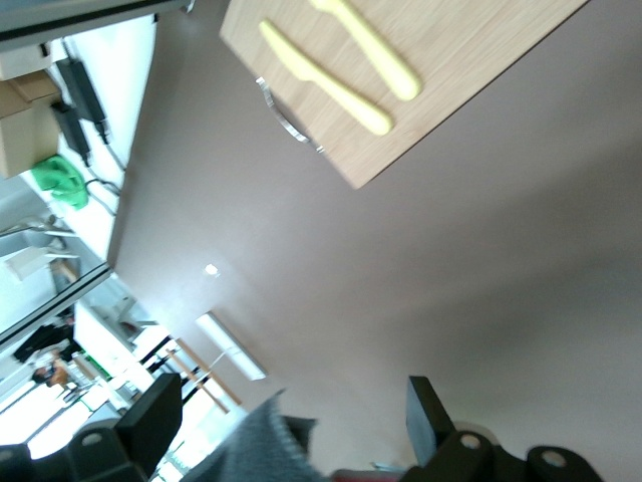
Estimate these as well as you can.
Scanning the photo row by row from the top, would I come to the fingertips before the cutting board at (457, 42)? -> no
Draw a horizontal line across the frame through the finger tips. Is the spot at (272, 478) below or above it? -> below
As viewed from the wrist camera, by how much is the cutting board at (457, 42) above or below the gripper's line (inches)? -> up by 7.9
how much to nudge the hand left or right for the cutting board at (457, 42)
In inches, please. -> right by 4.7
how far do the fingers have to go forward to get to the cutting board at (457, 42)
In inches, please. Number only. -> 6.5
